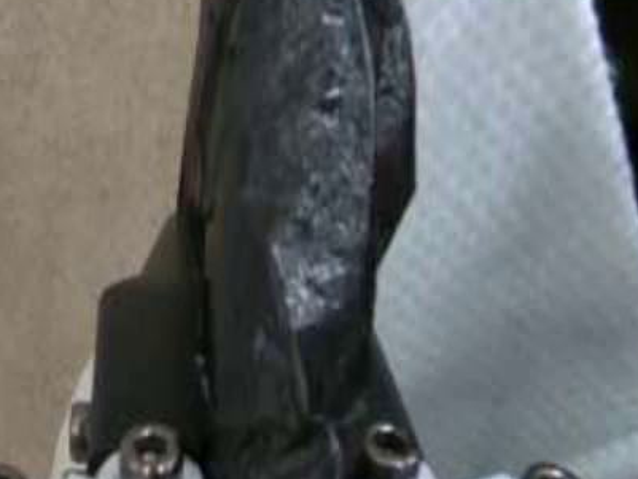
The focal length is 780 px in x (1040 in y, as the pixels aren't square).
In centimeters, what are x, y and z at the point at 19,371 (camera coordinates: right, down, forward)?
(-20.9, 7.0, 51.8)

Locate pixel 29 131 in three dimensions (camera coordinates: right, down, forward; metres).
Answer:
(-0.230, -0.066, 0.592)

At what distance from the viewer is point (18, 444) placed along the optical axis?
49.8 cm

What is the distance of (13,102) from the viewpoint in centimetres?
59.7

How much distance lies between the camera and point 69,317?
548 mm

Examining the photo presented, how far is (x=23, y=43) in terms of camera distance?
62.1 cm

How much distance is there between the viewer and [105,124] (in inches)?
24.63

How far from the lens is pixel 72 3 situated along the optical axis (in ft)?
2.160

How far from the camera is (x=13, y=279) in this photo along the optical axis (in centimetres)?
54.1

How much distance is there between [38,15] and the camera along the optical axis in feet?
2.097

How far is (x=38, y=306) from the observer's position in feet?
1.775

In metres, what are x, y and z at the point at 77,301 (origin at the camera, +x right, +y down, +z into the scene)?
(-0.179, 0.034, 0.556)
